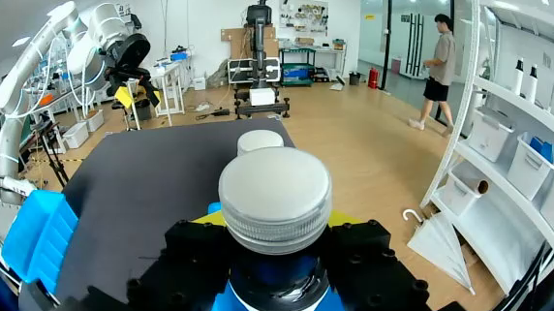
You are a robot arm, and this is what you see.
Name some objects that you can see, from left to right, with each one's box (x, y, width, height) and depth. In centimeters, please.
- black trash can: [135, 99, 16, 21], 229.0 cm
- white round lid: [219, 147, 113, 108], 7.0 cm
- white round lid: [237, 130, 47, 25], 17.1 cm
- black trash can: [349, 72, 11, 13], 404.1 cm
- red fire extinguisher: [368, 68, 12, 21], 387.7 cm
- white umbrella: [403, 209, 72, 86], 87.3 cm

